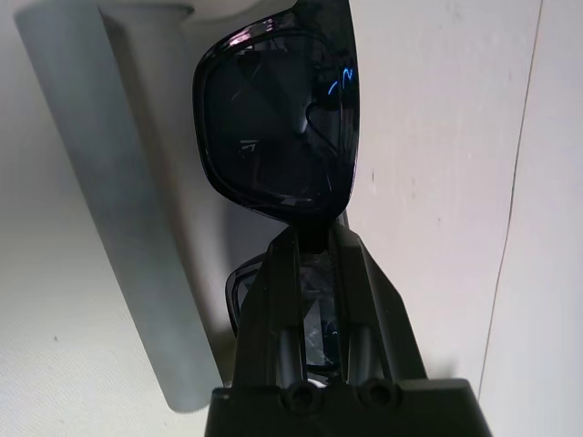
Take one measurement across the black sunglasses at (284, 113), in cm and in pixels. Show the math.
True span: about 5.4 cm
Opposite edges: (194, 113), (359, 113)
Span in pixels = 359 - 194 = 165 px
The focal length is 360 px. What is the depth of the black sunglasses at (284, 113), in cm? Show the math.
Distance = focal length * true span / span in pixels = 360 * 5.4 / 165 = 11.8 cm
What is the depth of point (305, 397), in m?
0.063
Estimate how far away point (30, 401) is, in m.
0.133
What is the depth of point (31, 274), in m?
0.127
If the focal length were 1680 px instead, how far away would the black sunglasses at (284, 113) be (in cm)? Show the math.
Distance = focal length * true span / span in pixels = 1680 * 5.4 / 165 = 55.0 cm
